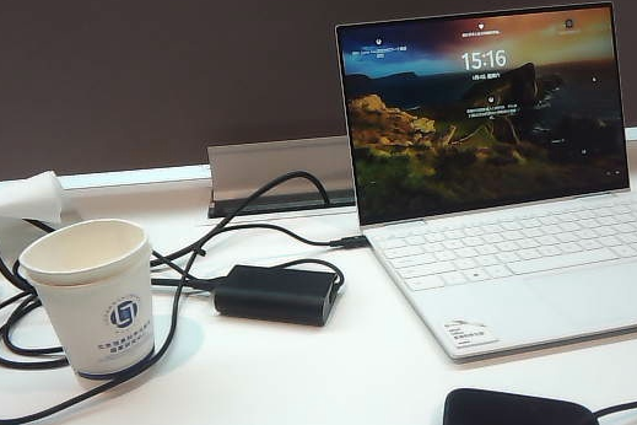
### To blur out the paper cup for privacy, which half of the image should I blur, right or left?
left

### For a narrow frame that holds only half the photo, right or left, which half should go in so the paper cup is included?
left

